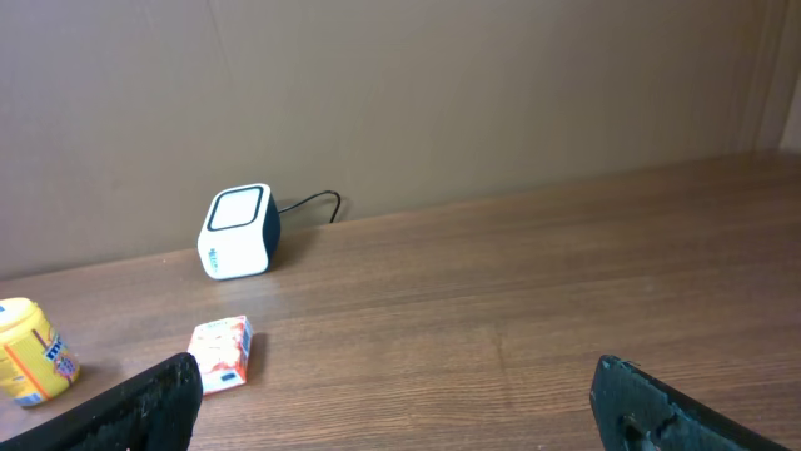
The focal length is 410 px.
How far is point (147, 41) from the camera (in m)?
0.545
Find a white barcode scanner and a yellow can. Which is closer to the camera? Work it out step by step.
White barcode scanner: pixel (238, 239), depth ≈ 52.0 cm
Yellow can: pixel (40, 368), depth ≈ 37.8 cm
Compare the depths: 37.8 < 52.0
Closer to the camera: yellow can
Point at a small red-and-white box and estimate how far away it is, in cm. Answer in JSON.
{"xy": [220, 337], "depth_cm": 38.0}
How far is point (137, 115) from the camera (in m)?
0.590
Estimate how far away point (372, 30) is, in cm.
53.6
